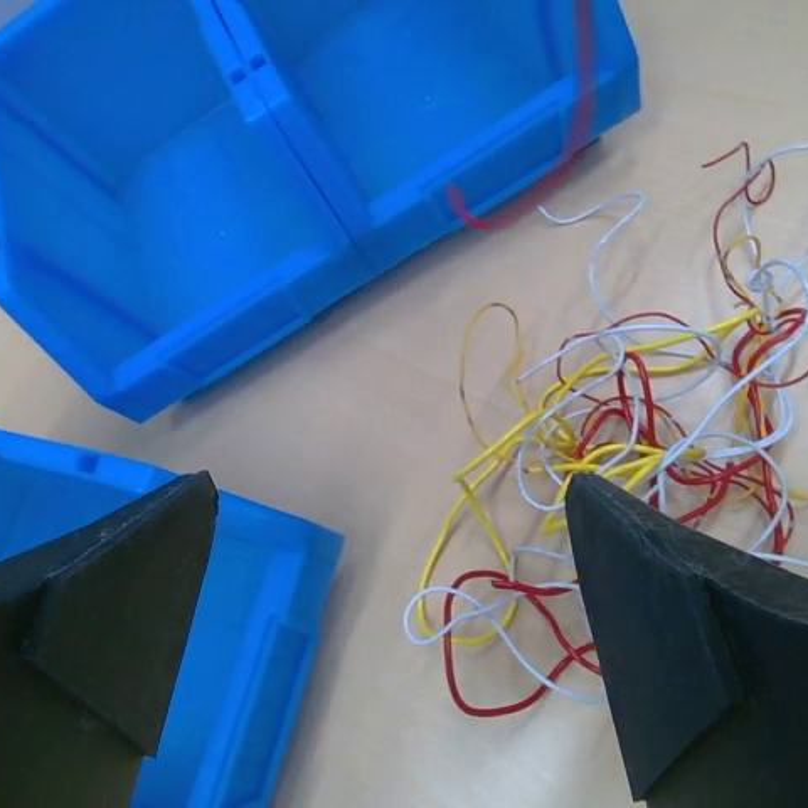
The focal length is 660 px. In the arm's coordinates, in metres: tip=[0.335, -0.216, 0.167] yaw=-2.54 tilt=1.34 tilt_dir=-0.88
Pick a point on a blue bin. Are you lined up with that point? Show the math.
Blue bin: pixel (9, 492)
Spot straight below the gripper: (526, 589)
Offset right in the image ~ -0.291 m
Offset up in the image ~ 0.070 m
Image right, in the arm's axes = (cos(yaw), sin(yaw)) = (cos(-2.54), sin(-2.54)) = (-0.824, -0.566)
Image up, in the arm's axes = (-sin(yaw), cos(yaw)) = (0.566, -0.824)
Move = offset right * image right + offset up * image up = -0.291 * (-0.824, -0.566) + 0.070 * (0.566, -0.824) = (0.279, 0.107) m
Target = tip + move = (0.335, -0.216) + (0.279, 0.107) = (0.614, -0.109) m
Length of the move = sqrt(0.279**2 + 0.107**2) = 0.299 m
Lined up (within 0.02 m)? 0.299 >= 0.02, so no
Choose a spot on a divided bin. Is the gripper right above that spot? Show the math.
Divided bin: pixel (202, 169)
Spot straight below the gripper: (526, 589)
Offset right in the image ~ -0.197 m
Offset up in the image ~ 0.289 m
Image right, in the arm's axes = (cos(yaw), sin(yaw)) = (cos(-2.54), sin(-2.54)) = (-0.824, -0.566)
Image up, in the arm's axes = (-sin(yaw), cos(yaw)) = (0.566, -0.824)
Move = offset right * image right + offset up * image up = -0.197 * (-0.824, -0.566) + 0.289 * (0.566, -0.824) = (0.326, -0.127) m
Target = tip + move = (0.335, -0.216) + (0.326, -0.127) = (0.661, -0.343) m
Length of the move = sqrt(0.326**2 + (-0.127)**2) = 0.350 m
Lined up (within 0.02 m)? 0.350 >= 0.02, so no
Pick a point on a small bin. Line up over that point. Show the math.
Small bin: pixel (162, 239)
Spot straight below the gripper: (526, 589)
Offset right in the image ~ -0.222 m
Offset up in the image ~ 0.237 m
Image right, in the arm's axes = (cos(yaw), sin(yaw)) = (cos(-2.54), sin(-2.54)) = (-0.824, -0.566)
Image up, in the arm's axes = (-sin(yaw), cos(yaw)) = (0.566, -0.824)
Move = offset right * image right + offset up * image up = -0.222 * (-0.824, -0.566) + 0.237 * (0.566, -0.824) = (0.317, -0.070) m
Target = tip + move = (0.335, -0.216) + (0.317, -0.070) = (0.652, -0.286) m
Length of the move = sqrt(0.317**2 + (-0.070)**2) = 0.325 m
Already lined up (within 0.02 m)? 0.325 >= 0.02, so no
